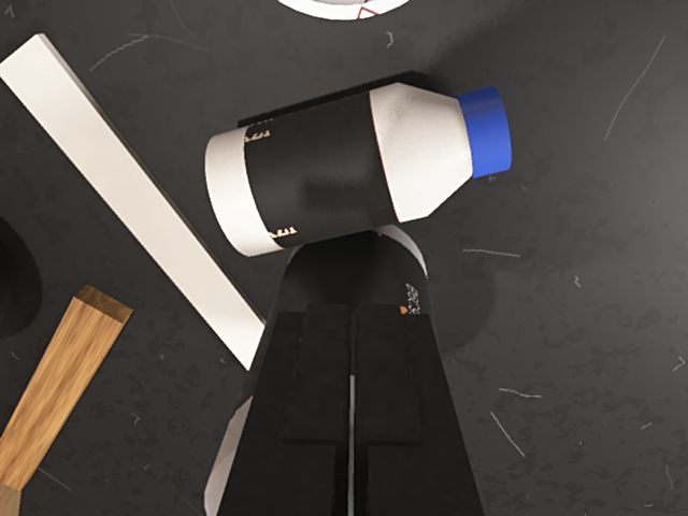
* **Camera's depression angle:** 61°
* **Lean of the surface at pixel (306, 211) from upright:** 79°
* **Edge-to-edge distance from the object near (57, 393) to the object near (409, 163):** 0.096 m
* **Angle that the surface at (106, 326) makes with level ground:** 0°
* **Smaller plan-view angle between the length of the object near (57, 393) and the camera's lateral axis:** 54°
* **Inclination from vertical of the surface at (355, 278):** 0°
